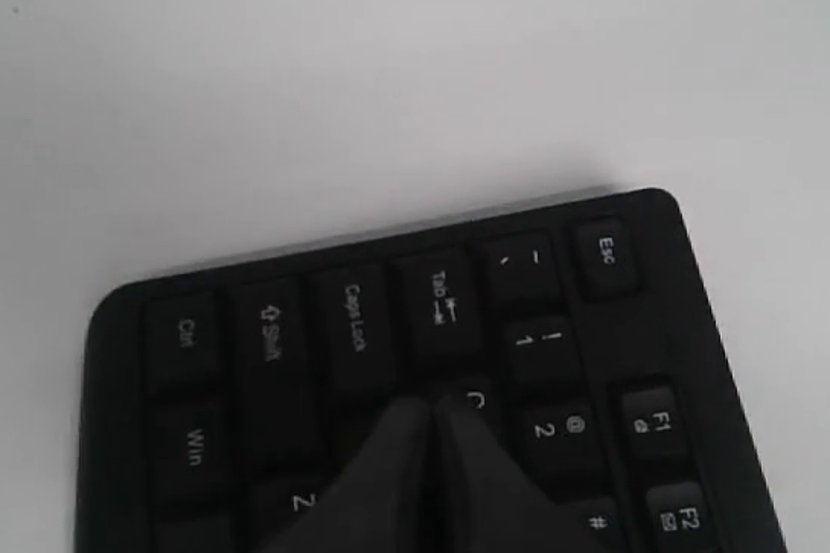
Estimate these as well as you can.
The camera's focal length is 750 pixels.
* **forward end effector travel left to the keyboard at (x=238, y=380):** 4.5 cm
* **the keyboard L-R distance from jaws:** left by 4.1 cm
